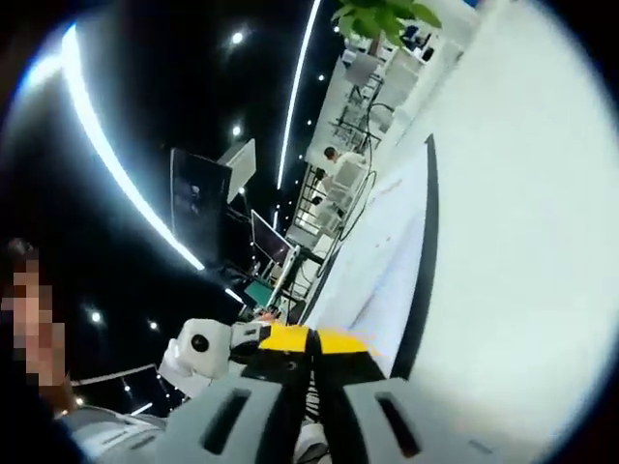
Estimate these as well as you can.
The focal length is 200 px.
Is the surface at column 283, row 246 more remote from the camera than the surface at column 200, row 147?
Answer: no
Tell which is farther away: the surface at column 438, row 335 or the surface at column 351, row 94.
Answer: The surface at column 351, row 94, by depth.
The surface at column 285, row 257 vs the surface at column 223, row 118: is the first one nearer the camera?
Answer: yes
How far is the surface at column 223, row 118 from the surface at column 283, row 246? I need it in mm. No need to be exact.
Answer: That's roughly 2993 mm.
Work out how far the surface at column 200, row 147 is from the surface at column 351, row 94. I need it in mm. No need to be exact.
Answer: Looks like 4215 mm.
